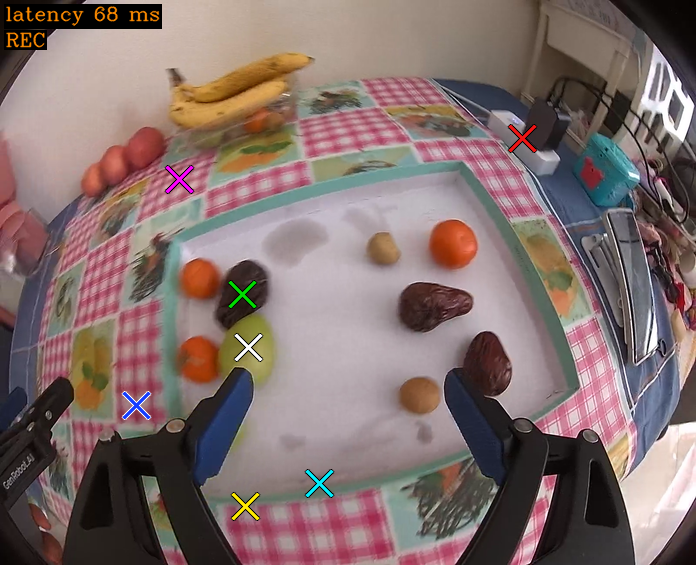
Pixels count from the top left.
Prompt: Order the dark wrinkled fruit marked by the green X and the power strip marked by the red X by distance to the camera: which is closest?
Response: the dark wrinkled fruit

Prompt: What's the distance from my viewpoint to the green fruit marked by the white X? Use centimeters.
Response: roughly 15.9 centimetres

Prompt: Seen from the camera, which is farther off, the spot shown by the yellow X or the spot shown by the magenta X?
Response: the spot shown by the magenta X

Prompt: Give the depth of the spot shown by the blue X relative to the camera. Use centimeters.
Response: roughly 17.9 centimetres

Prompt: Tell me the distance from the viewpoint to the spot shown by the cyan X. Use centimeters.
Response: roughly 15.2 centimetres

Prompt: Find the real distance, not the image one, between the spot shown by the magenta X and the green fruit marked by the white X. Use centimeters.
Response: roughly 28.8 centimetres

